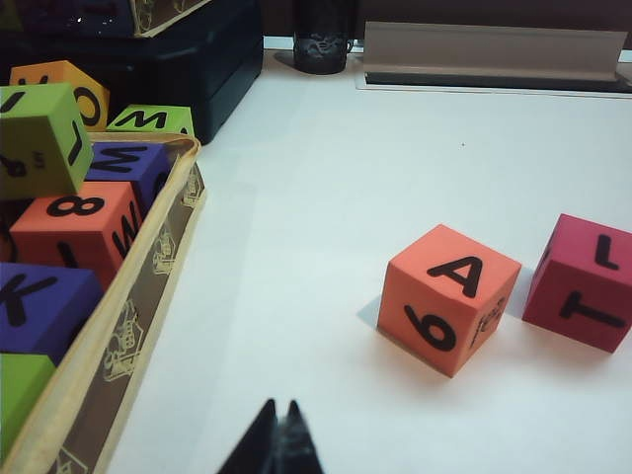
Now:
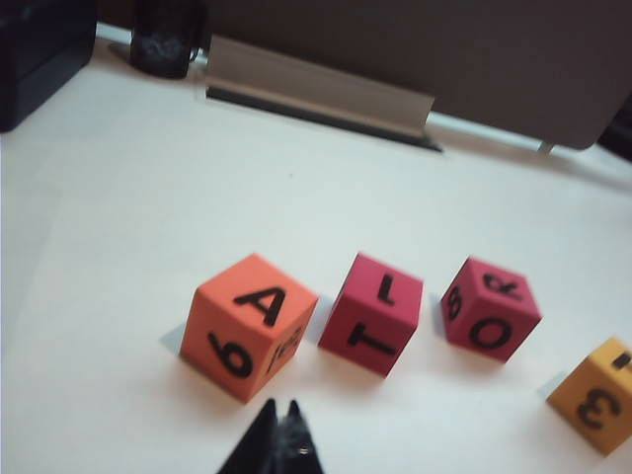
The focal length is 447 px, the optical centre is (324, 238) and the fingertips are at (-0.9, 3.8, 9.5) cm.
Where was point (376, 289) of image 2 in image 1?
[592, 253]
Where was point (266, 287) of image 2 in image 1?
[460, 257]
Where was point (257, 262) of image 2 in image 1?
[446, 232]
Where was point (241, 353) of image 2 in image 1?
[442, 325]
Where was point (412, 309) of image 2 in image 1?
out of view
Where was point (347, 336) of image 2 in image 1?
[558, 307]
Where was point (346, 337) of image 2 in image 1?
[557, 308]
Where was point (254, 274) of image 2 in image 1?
[445, 244]
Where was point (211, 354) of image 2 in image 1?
[410, 326]
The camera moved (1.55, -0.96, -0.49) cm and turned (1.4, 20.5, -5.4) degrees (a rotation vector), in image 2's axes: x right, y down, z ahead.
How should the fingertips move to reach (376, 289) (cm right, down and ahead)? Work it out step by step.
Same point in image 1: (592, 253)
Lens distortion: small, but there's too little parallax to triangulate reliably
Depth: about 28.6 cm
Right of the camera = (x - centre x) * depth / focal length = (376 - 324) * 28.6 / 447 = 3.3 cm
Down from the camera = (y - centre y) * depth / focal length = (289 - 238) * 28.6 / 447 = 3.3 cm
From the fingertips = (right, down, depth) - fingertips = (3.3, 3.3, 28.6) - (-0.9, 3.8, 9.5) = (4.2, -0.5, 19.1) cm
Between the fingers? no
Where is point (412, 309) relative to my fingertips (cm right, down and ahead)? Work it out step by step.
Same point in image 1: out of view, so can't triangulate
Depth: about 28.1 cm
Right of the camera = (x - centre x) * depth / focal length = (412 - 324) * 28.1 / 447 = 5.5 cm
Down from the camera = (y - centre y) * depth / focal length = (309 - 238) * 28.1 / 447 = 4.5 cm
From the fingertips = (right, down, depth) - fingertips = (5.5, 4.5, 28.1) - (-0.9, 3.8, 9.5) = (6.4, 0.7, 18.6) cm
Between the fingers? no
